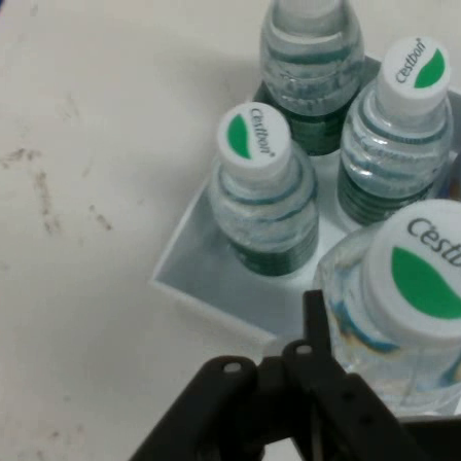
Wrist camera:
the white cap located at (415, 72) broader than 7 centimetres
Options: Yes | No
No
